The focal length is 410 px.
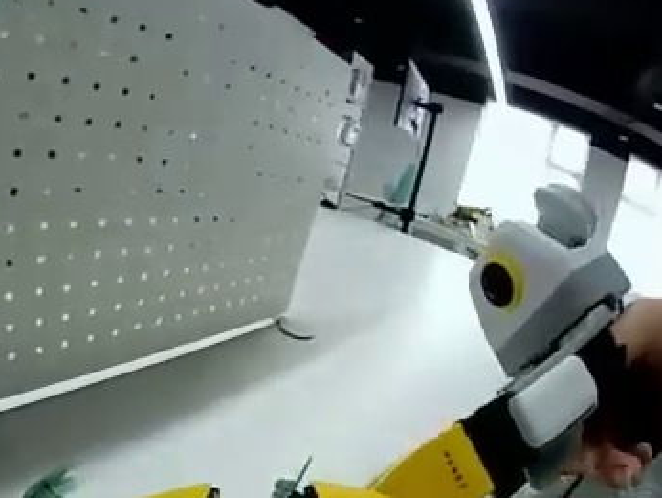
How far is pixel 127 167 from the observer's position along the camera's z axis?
0.28 metres

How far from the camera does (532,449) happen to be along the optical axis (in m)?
0.11

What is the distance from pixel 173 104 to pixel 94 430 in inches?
10.74

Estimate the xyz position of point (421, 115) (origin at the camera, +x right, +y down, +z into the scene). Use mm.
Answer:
(560, -792, 2296)

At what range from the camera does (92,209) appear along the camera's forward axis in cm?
26.5

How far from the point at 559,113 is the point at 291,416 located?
571.6 cm

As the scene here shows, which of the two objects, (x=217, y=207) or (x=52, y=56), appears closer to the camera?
(x=52, y=56)

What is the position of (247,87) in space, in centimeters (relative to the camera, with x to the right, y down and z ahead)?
(-7.4, -15.8, 36.5)

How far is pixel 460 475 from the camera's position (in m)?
0.11

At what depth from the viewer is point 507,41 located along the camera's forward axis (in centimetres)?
363.5

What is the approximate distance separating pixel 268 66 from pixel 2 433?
41.0 cm

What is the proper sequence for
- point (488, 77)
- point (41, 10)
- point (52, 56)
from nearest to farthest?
point (41, 10)
point (52, 56)
point (488, 77)

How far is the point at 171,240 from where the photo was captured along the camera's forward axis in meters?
0.35

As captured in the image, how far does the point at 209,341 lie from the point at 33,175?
297mm

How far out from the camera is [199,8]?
0.924 feet

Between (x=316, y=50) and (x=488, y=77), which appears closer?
(x=316, y=50)

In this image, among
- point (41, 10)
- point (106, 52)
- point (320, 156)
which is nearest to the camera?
point (41, 10)

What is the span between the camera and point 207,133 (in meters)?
0.34

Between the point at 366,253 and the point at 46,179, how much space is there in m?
1.05

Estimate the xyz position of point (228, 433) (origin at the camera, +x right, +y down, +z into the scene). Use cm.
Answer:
(-8.5, 15.9, 31.5)

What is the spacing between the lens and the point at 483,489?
0.337 ft

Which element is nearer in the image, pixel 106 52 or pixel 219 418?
pixel 106 52

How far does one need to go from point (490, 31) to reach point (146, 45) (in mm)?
3638
